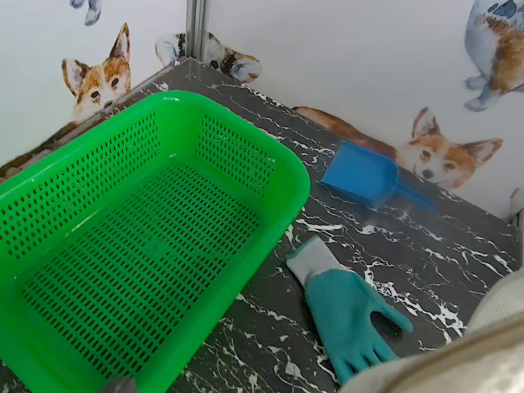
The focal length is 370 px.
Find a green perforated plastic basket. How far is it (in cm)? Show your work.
Position in the image: (93, 267)
Opposite edges: (3, 360), (244, 120)
Size in pixels = sqrt((244 - 3)**2 + (360 - 120)**2) = 340 px
True size ~ 37.9 cm
Depth = focal length * true size / size in pixels = 370 * 37.9 / 340 = 41.2 cm
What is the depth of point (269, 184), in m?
0.549
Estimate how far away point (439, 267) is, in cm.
56.4
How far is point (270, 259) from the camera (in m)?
0.520
